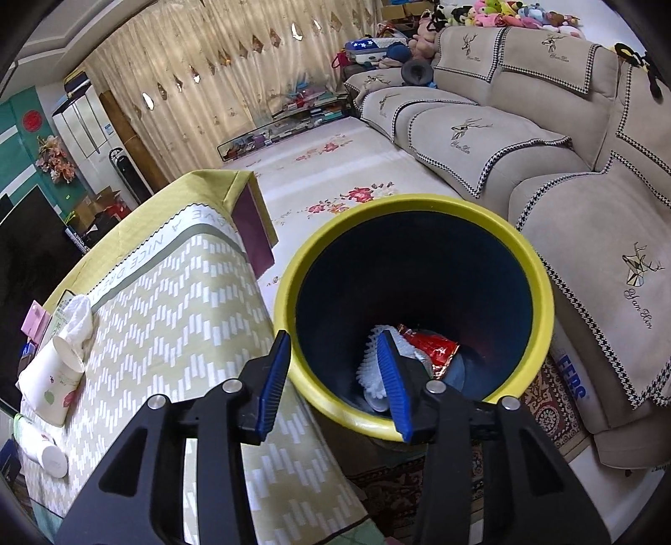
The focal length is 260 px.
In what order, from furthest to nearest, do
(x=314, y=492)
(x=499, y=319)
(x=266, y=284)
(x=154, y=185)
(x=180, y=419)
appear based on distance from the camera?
(x=154, y=185) → (x=266, y=284) → (x=499, y=319) → (x=314, y=492) → (x=180, y=419)

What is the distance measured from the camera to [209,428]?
0.185ft

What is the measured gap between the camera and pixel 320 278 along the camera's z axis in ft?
0.853

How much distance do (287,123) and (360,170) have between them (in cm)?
129.5

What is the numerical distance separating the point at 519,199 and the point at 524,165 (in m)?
0.140

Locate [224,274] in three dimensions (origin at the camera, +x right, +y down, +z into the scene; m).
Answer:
(-0.095, 0.000, 0.214)

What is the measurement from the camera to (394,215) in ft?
0.882

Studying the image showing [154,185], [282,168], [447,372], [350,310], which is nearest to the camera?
[350,310]

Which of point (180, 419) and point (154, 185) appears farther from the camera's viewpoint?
point (154, 185)

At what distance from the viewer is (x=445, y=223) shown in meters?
0.254

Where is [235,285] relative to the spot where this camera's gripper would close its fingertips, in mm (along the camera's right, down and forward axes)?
(-86, -27, 85)

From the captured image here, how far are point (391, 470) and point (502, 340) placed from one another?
62.9 centimetres

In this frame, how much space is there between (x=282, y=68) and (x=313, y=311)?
2.722 metres

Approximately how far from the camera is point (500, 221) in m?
0.205

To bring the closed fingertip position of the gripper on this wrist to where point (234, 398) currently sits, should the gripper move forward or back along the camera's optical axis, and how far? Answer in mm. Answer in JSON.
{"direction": "back", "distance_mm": 58}

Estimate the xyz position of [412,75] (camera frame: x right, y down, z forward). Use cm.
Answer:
(58.0, -144.4, 139.4)

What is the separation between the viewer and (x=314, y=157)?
1.572 meters

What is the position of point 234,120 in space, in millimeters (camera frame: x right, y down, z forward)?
(-1033, -1621, 2216)

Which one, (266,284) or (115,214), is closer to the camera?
(266,284)

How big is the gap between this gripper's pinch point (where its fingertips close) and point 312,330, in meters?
0.114

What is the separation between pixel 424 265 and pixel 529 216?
19.49 inches

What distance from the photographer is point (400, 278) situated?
1.044ft

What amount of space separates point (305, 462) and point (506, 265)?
9.12 inches

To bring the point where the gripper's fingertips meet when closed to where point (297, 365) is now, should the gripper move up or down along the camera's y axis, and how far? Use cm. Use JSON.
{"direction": "down", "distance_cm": 2.8}

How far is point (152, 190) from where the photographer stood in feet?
6.627

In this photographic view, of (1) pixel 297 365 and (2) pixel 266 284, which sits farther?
(2) pixel 266 284

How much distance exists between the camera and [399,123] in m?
1.175
